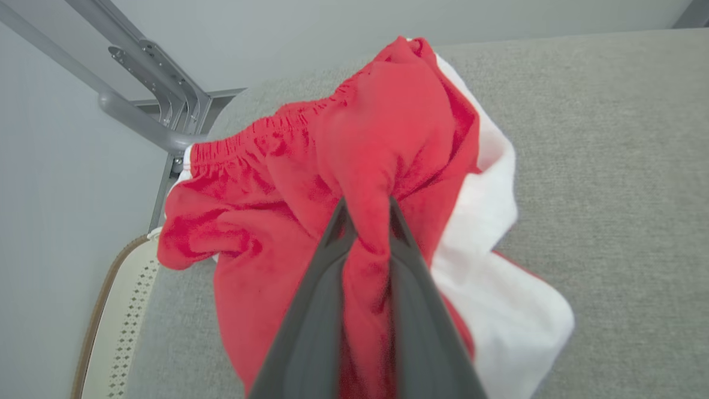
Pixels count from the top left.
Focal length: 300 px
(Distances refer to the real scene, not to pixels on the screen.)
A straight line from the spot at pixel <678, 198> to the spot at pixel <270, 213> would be twenty-two centimetres long.
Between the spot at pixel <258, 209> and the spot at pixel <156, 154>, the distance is fifty-four centimetres.
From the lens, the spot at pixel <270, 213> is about seventeen centimetres away.
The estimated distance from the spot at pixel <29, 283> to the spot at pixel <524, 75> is sixty centimetres.
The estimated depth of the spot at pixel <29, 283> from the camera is thirty-seven centimetres.
